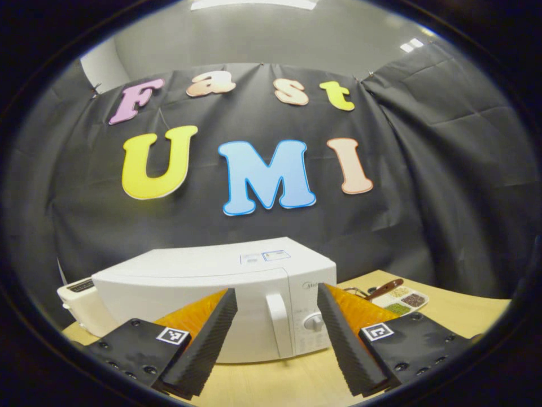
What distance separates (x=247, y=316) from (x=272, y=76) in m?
1.185

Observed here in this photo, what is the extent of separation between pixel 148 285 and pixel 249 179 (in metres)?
0.527

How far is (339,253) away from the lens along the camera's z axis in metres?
0.652

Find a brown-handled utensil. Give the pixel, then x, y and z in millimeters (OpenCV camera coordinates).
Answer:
[384,289], at (216, 185, 256)

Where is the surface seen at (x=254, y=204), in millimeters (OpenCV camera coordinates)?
(-59, 3, 641)

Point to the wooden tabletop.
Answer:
(279, 381)

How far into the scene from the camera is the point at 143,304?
184 mm

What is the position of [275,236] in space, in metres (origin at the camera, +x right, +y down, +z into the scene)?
(0.015, 0.132, 0.635)

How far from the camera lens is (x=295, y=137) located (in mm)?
726

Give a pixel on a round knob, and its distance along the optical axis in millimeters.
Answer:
(313, 323), 229 millimeters

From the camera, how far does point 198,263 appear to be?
31.2 centimetres

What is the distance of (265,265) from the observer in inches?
10.77

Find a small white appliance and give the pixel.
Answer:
(82, 304)

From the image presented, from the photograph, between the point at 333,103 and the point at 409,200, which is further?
the point at 333,103

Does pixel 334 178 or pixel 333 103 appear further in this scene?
pixel 333 103

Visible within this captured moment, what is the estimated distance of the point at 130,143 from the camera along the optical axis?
572mm

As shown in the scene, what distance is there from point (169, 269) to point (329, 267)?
268mm

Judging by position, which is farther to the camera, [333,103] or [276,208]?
[333,103]

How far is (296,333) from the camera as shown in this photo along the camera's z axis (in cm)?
22.8

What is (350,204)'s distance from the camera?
0.703m

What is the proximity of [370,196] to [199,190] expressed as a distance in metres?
0.715
